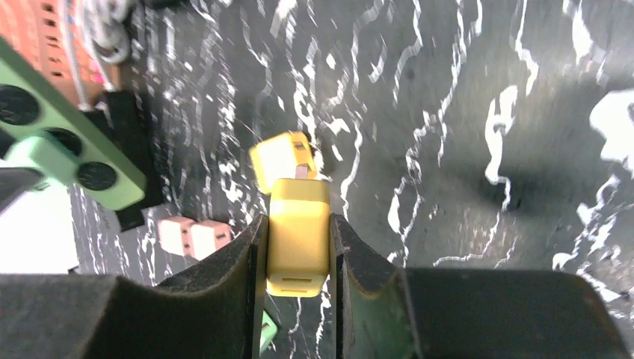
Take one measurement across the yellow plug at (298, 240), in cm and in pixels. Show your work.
Actual size ≈ 5.3 cm
Opposite edges: (298, 179), (298, 296)
Size in the image = 296 - 179 = 117 px
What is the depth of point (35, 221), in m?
0.70
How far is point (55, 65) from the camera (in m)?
0.40
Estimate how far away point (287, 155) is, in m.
0.25
